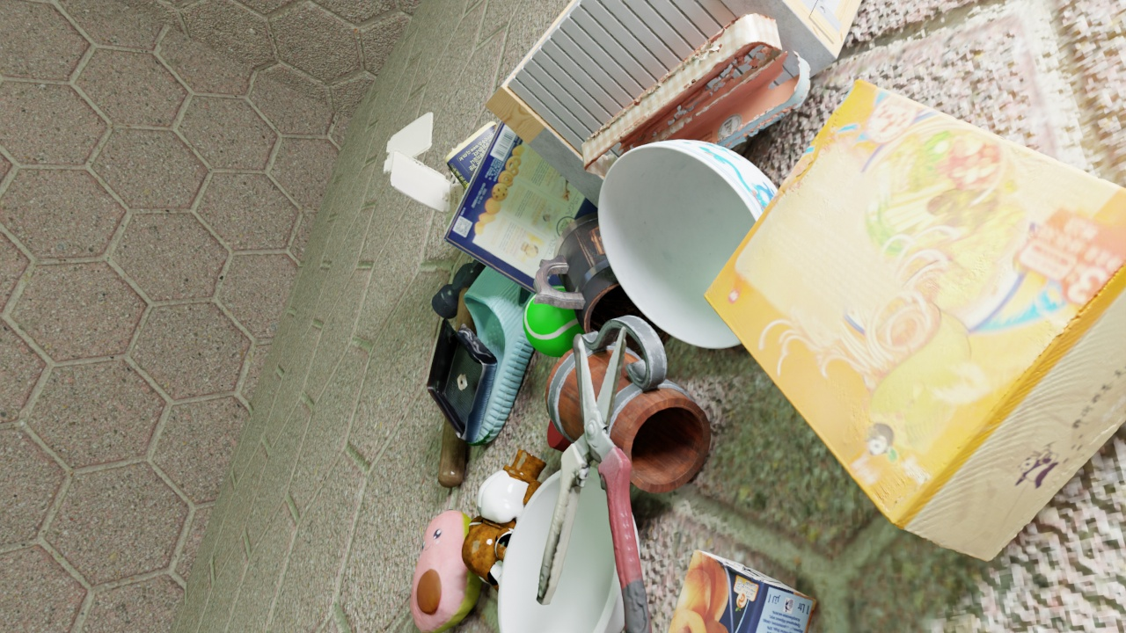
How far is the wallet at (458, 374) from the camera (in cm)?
82.4
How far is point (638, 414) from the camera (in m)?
0.52
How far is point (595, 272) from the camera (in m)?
0.61
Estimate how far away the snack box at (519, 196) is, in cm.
79.2
